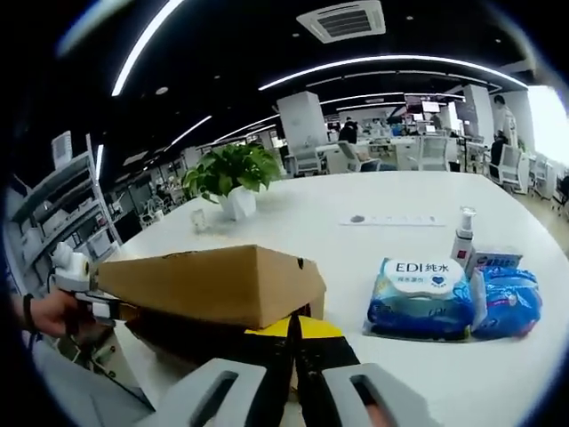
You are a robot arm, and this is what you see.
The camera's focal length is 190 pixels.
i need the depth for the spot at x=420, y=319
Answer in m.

0.168 m

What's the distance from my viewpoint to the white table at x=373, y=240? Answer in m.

0.391 m

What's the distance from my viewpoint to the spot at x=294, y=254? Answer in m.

0.419 m

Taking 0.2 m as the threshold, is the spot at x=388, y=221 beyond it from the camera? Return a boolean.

true

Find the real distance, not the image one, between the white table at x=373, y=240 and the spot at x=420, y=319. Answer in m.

0.240 m

